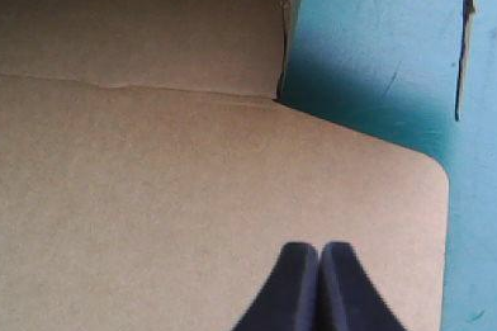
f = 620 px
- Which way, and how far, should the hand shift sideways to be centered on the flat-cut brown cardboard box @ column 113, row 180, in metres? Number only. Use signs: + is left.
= 0.107
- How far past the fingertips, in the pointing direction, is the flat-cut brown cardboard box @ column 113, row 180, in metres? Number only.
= 0.200
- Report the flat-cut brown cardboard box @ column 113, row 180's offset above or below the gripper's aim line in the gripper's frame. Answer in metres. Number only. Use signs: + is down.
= 0.075
